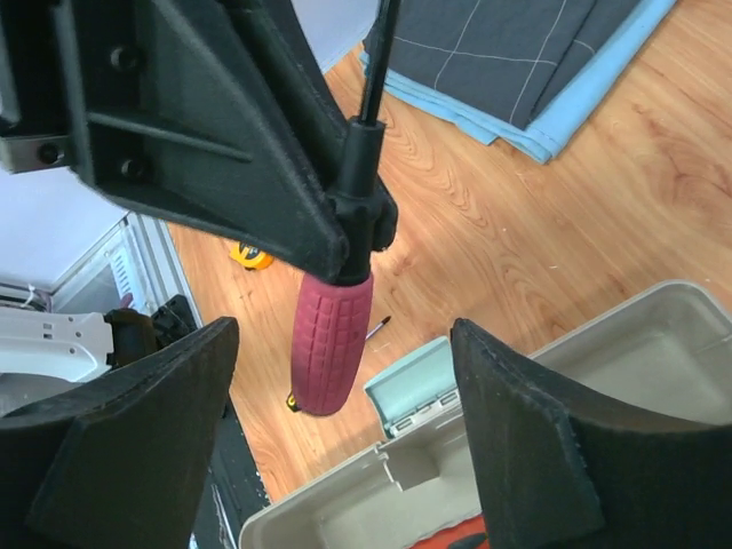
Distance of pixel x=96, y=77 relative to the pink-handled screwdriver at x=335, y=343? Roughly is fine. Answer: 94 millimetres.
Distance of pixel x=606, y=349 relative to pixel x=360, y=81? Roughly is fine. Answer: 456 millimetres.
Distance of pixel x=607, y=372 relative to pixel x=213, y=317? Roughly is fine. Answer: 487 millimetres.
